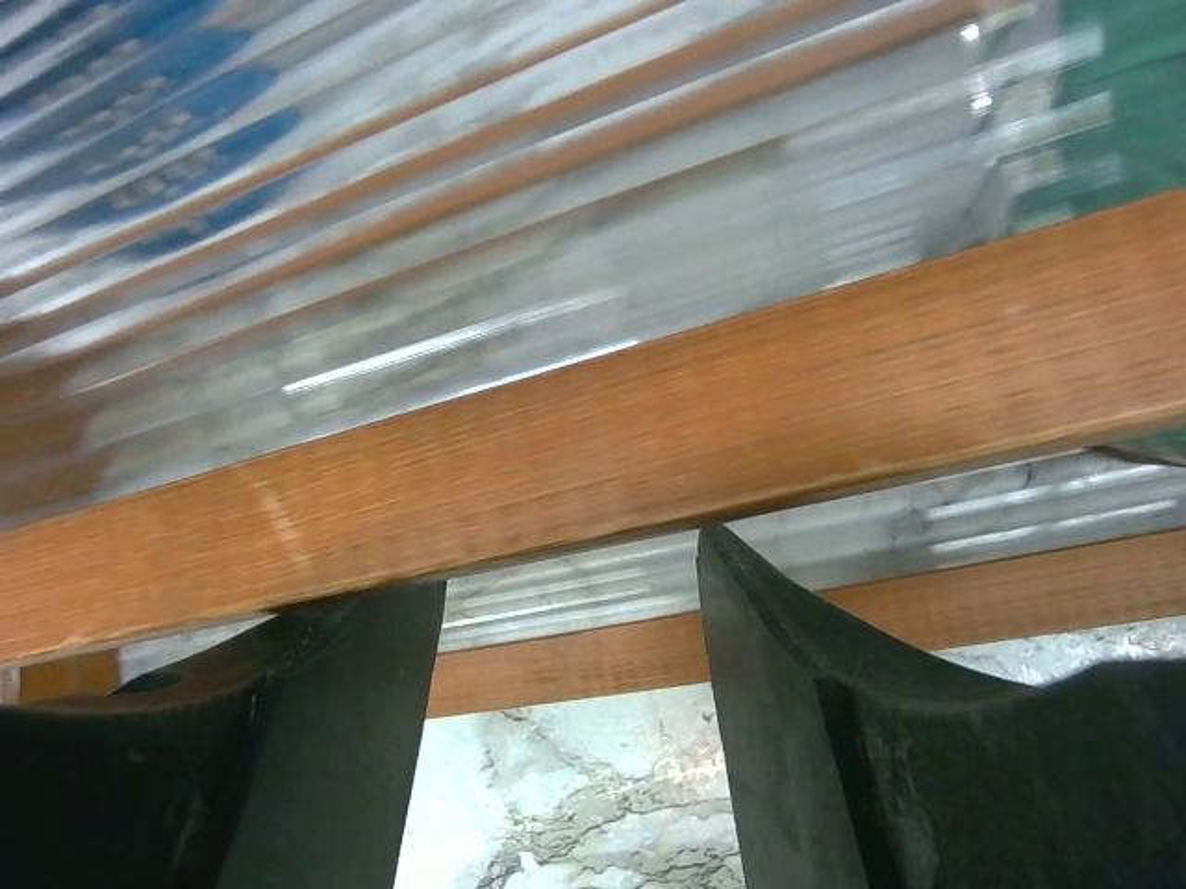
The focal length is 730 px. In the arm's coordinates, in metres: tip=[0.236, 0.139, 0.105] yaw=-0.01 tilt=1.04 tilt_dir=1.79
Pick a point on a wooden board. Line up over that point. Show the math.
Wooden board: pixel (1027, 343)
Spot straight below the gripper: (675, 541)
Error right in the image ≈ 0.077 m
Error up in the image ≈ 0.021 m
Image right, in the arm's axes = (cos(yaw), sin(yaw)) = (cos(-0.01), sin(-0.01)) = (1.000, -0.010)
Image up, in the arm's axes = (-sin(yaw), cos(yaw)) = (0.010, 1.000)
Move = error right × image right + error up × image up = 0.077 × (1.000, -0.010) + 0.021 × (0.010, 1.000) = (0.077, 0.020) m
Target = tip + move = (0.236, 0.139) + (0.077, 0.020) = (0.313, 0.159) m
Length of the move = √(0.077² + 0.020²) = 0.080 m
Lined up to begin with (within 0.02 m)? 0.080 ≥ 0.02, so no
